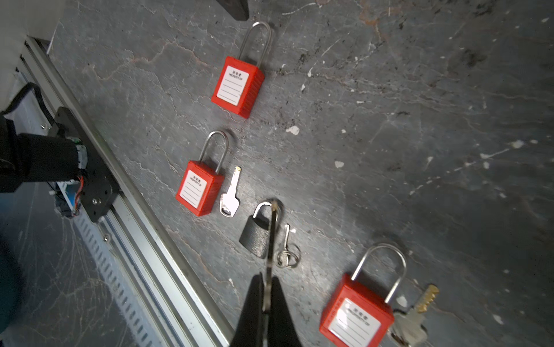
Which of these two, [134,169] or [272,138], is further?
[134,169]

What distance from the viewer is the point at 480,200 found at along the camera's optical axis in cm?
14.7

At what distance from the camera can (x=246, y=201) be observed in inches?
8.13

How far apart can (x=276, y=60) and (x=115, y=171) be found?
271 mm

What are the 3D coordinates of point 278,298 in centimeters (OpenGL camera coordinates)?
(0.0, -4.5, -7.6)

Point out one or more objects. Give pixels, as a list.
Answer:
- silver key [272, 234]

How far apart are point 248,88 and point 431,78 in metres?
0.15

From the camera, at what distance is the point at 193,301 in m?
0.23

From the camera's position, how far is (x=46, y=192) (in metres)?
0.34

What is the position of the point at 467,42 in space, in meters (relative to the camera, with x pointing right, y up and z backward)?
(0.137, 0.088, -0.151)

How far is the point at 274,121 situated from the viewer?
197mm

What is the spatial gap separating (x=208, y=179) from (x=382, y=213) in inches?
6.41

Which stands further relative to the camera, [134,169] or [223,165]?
[134,169]

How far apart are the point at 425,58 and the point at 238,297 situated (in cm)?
26.4

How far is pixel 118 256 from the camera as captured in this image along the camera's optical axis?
10.58 inches

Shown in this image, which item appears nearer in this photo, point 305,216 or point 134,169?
point 305,216

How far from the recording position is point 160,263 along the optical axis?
245 millimetres

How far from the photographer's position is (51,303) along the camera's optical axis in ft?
1.07
